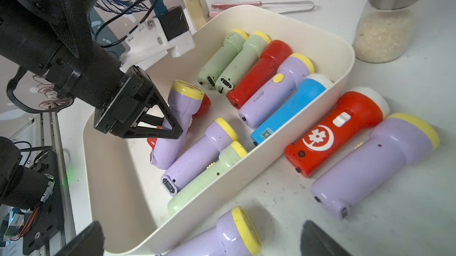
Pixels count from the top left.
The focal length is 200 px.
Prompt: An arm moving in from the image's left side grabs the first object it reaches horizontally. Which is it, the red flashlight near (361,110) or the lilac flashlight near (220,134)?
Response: the lilac flashlight

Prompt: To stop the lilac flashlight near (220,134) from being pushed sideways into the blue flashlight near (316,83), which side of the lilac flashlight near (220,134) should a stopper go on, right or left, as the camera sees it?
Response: right

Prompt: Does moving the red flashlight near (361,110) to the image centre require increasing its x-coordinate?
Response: no

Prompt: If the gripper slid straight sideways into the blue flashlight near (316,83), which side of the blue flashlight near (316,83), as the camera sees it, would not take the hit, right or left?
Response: right

